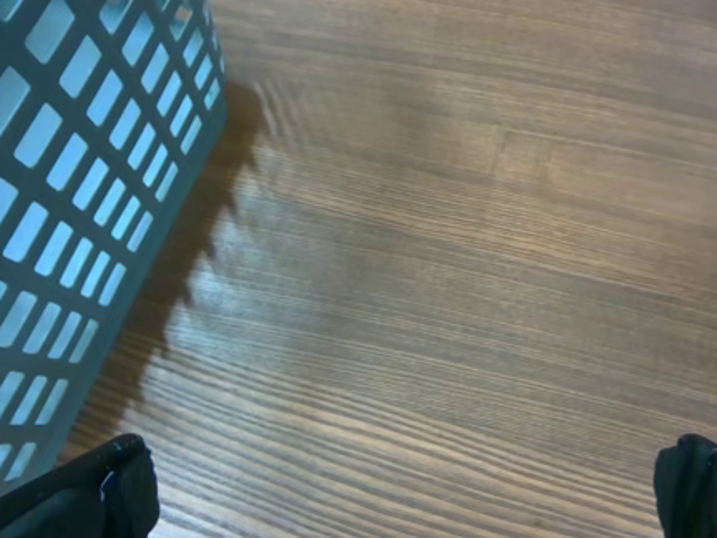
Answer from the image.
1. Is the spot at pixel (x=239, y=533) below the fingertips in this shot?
Yes.
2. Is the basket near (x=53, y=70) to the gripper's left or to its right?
Pretty sure it's left.
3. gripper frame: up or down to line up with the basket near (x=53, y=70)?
You'd move up.
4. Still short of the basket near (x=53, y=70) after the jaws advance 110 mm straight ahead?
yes
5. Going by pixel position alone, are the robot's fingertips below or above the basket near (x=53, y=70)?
In the photo, the robot's fingertips are below the basket near (x=53, y=70).
